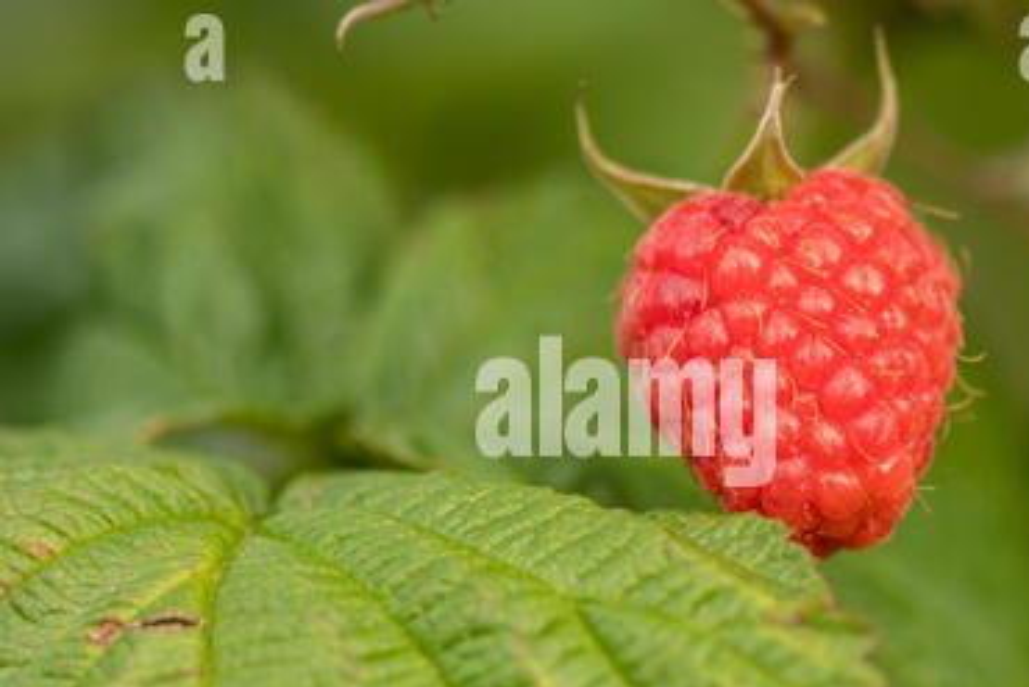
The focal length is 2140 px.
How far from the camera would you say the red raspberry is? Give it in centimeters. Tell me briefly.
Looks like 10.9 centimeters.
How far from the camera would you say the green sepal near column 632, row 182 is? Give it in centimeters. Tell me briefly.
Looks like 11.5 centimeters.
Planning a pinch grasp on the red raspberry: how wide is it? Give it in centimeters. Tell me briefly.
Something like 1.9 centimeters.
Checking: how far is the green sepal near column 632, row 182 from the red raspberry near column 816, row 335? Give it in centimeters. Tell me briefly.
About 1.4 centimeters apart.
